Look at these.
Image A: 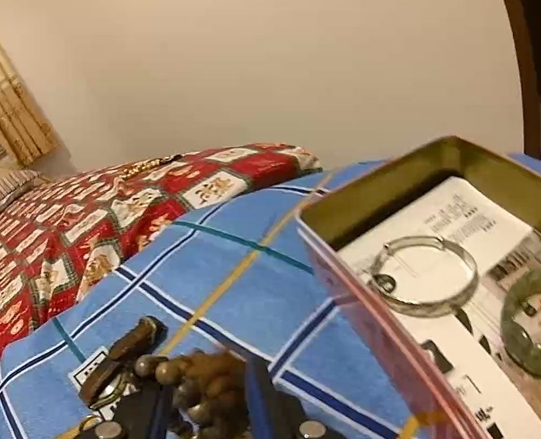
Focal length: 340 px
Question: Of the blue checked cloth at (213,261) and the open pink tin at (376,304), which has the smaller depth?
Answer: It looks like the open pink tin is nearer.

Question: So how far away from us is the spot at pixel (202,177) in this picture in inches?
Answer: The depth is 18.2 inches.

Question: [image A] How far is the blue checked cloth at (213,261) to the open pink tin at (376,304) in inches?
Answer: Roughly 6.1 inches.

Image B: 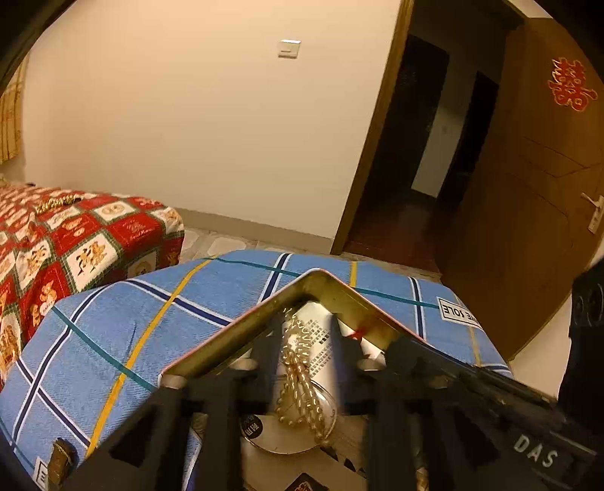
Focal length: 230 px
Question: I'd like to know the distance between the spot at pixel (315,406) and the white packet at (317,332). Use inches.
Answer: 2.5 inches or so.

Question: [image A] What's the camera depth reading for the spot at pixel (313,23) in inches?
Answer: It's roughly 42.4 inches from the lens.

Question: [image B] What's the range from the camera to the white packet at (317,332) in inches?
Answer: Roughly 7.4 inches.

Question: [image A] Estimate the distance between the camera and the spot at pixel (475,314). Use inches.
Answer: Looks like 6.0 inches.

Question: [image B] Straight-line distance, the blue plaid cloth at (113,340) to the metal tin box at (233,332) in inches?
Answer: Best guess: 4.3 inches.

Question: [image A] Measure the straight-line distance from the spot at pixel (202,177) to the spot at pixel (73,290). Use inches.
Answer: They're about 9.2 inches apart.

